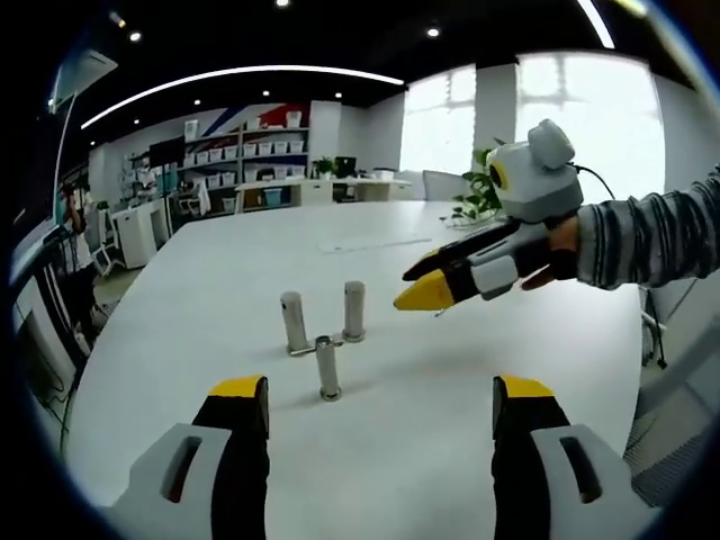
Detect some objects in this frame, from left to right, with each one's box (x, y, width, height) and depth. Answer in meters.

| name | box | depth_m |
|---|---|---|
| white storage bin | [222, 172, 13, 15] | 3.967 |
| white storage bin | [243, 143, 15, 15] | 3.915 |
| white storage bin | [244, 169, 14, 13] | 4.166 |
| blue bin | [264, 188, 17, 20] | 4.284 |
| white storage bin | [273, 142, 15, 12] | 4.195 |
| white storage bin | [273, 165, 15, 15] | 4.421 |
| silver metal cylinder | [280, 291, 29, 62] | 0.201 |
| white storage bin | [286, 111, 16, 17] | 4.039 |
| green potted plant | [314, 156, 22, 24] | 3.065 |
| silver metal cylinder | [315, 335, 26, 67] | 0.176 |
| silver metal cylinder | [342, 281, 24, 62] | 0.226 |
| white chair | [423, 170, 47, 31] | 1.391 |
| green potted plant | [451, 148, 51, 76] | 0.752 |

